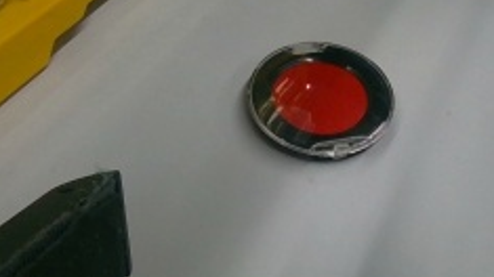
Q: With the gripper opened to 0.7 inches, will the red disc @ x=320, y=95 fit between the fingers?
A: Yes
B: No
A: B: No
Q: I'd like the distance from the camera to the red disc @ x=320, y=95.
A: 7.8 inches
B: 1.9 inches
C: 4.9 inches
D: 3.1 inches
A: A: 7.8 inches
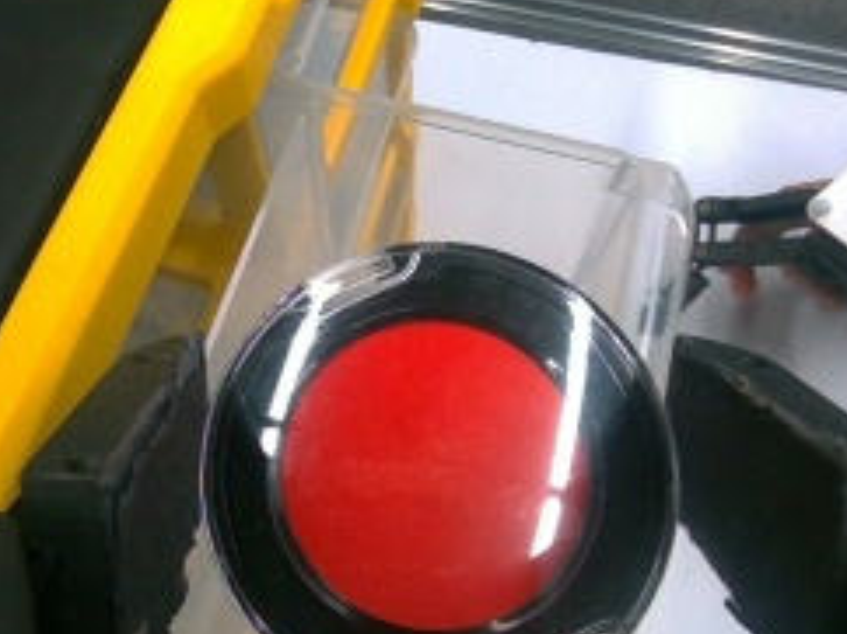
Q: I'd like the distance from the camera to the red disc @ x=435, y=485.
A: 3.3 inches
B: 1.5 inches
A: A: 3.3 inches
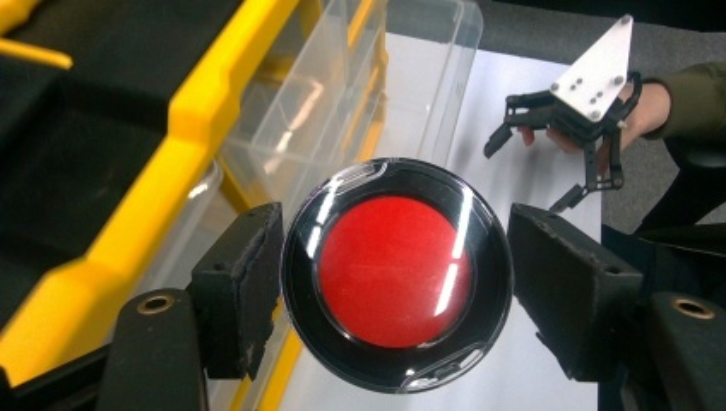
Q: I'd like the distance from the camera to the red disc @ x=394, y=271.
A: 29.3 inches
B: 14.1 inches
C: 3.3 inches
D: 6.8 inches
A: C: 3.3 inches
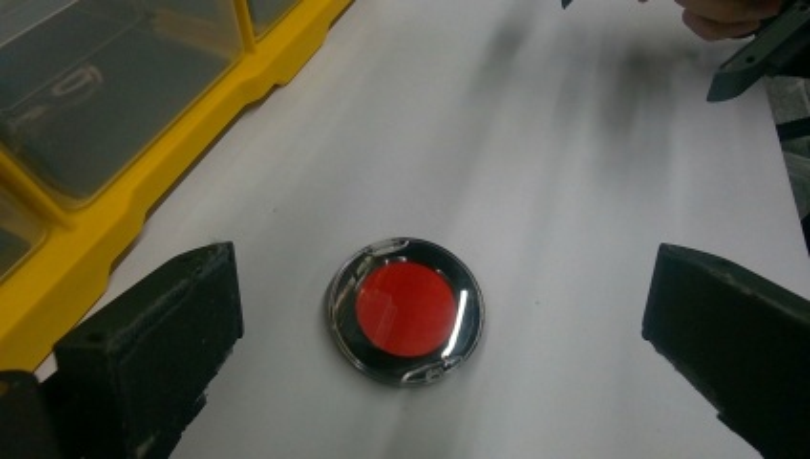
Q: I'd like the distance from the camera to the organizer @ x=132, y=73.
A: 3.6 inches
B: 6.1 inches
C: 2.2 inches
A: B: 6.1 inches
